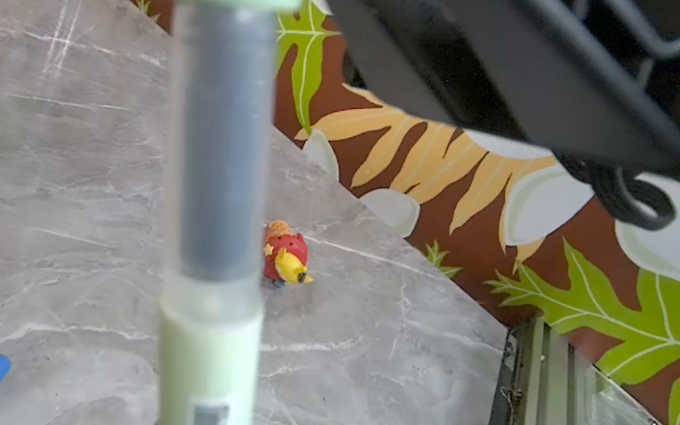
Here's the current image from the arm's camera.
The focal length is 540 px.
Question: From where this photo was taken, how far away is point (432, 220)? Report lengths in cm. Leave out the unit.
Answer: 70.5

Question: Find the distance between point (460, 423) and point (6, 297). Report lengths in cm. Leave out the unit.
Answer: 37.5

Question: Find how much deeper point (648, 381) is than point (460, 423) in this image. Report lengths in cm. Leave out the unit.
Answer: 18.8

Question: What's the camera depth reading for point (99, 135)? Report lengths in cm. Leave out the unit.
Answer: 45.8

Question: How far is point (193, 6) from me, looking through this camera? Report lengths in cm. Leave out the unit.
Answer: 4.4

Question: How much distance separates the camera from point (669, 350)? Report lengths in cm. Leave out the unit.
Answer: 67.3

